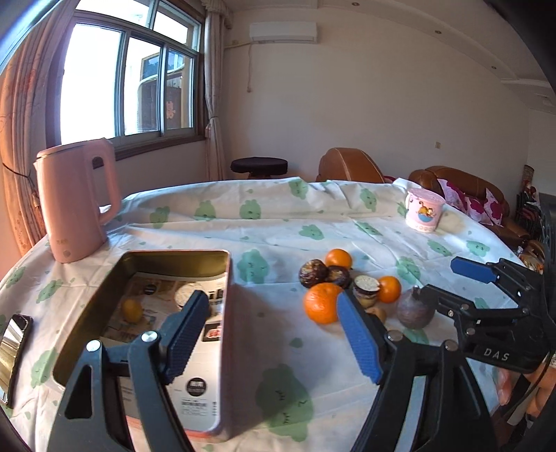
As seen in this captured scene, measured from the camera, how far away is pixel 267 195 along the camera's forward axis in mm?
444

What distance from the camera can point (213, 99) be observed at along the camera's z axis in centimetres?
186.8

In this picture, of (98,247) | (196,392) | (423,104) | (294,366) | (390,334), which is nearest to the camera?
(390,334)

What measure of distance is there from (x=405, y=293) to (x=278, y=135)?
8.109 feet

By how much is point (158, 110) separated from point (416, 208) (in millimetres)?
1931

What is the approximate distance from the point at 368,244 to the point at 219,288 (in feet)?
0.83

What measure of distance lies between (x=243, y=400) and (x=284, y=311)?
0.359 ft

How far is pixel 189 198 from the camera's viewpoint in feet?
1.36

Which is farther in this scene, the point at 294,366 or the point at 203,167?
the point at 203,167

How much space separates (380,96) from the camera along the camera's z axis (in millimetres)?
1873

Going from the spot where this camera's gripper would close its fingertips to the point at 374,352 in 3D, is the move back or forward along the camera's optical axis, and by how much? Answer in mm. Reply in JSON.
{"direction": "back", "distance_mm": 65}

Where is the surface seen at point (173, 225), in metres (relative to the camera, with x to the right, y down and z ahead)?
(-0.187, -0.024, 0.374)

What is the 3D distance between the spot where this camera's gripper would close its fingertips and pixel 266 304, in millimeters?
108

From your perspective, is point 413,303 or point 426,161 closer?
point 413,303

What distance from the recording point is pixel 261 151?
7.940 ft

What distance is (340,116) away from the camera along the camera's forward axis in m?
2.10

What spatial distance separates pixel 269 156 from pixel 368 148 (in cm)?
121.2

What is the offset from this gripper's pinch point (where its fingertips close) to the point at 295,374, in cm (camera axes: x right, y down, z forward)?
(2.0, 8.3, 2.5)

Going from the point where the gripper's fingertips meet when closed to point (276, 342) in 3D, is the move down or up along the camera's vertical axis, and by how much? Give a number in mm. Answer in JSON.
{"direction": "down", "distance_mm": 65}

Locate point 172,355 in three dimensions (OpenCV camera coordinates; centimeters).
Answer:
(-3.7, 4.4, 6.4)

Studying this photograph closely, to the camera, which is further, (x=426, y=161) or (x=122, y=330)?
(x=426, y=161)

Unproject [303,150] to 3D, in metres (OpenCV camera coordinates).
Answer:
(0.372, -1.042, 2.353)

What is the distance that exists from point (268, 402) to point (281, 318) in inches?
3.74

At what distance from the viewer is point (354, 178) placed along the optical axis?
1.26 meters

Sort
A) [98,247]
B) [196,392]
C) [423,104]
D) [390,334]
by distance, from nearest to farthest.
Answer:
[390,334]
[196,392]
[98,247]
[423,104]

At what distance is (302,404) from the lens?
5.09 inches

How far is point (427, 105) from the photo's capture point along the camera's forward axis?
69.04 inches
